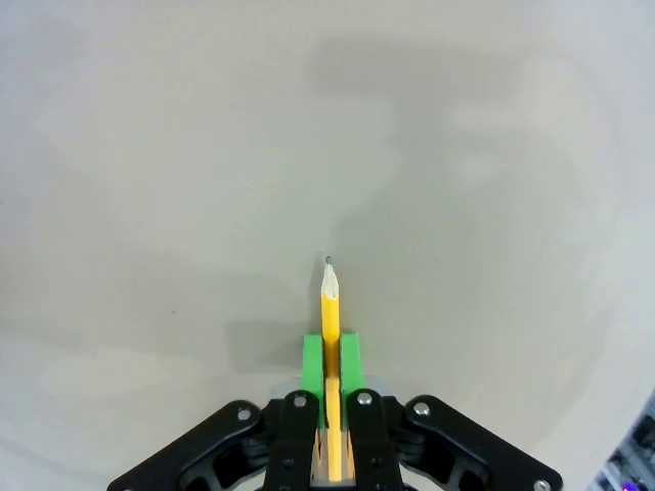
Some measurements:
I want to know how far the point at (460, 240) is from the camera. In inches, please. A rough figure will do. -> Roughly 6in.
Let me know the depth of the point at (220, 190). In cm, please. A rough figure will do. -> Roughly 14cm.
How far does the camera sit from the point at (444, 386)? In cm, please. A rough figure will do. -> Roughly 17cm.
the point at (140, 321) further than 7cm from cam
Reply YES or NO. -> YES.
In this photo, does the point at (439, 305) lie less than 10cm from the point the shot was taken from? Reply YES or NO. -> NO.
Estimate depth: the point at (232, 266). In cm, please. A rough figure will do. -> Roughly 15cm.
